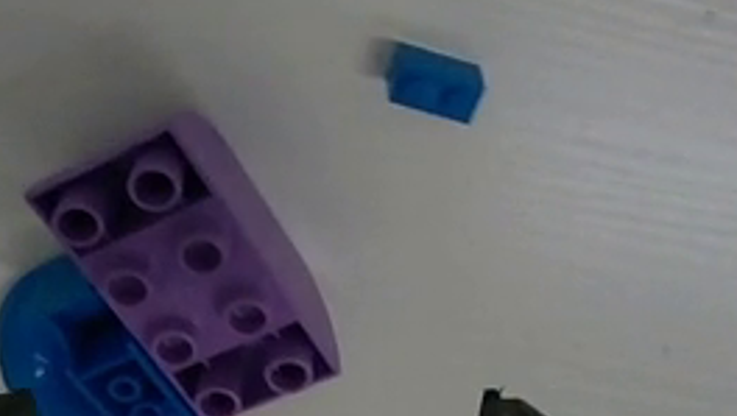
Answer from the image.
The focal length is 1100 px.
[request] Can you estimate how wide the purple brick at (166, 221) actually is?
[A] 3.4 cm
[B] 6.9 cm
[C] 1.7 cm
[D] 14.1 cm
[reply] [A] 3.4 cm
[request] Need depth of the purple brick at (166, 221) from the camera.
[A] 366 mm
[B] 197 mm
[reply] [B] 197 mm
